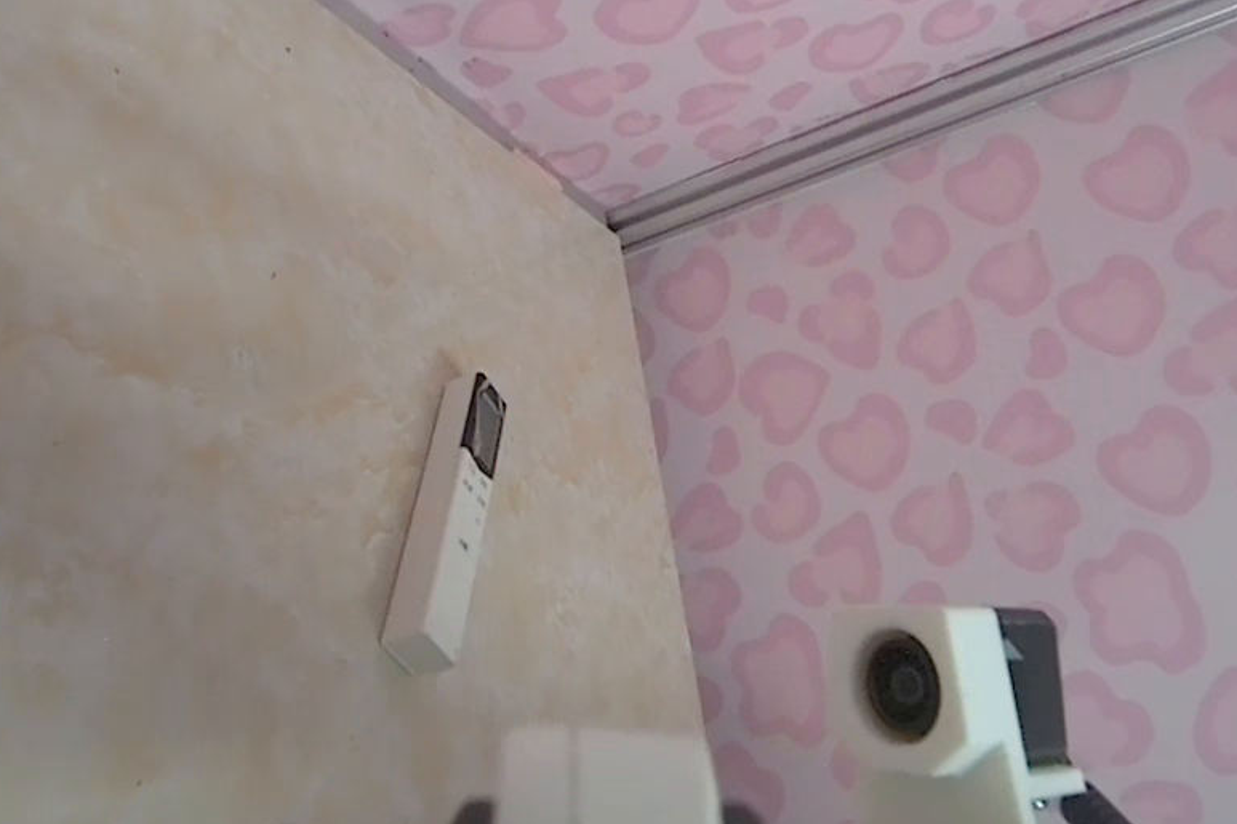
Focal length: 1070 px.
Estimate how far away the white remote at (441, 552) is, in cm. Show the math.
Real span ≈ 15.0 cm
Endpoints: (413, 673), (483, 377)
Apparent span = √((483 - 413)² + (673 - 377)²) = 304 px
Distance from the camera = focal length × real span / apparent span = 1070 × 15.0 / 304 = 52.8 cm
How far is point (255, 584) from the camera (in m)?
0.423
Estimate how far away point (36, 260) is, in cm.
37.5
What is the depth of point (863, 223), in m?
0.907
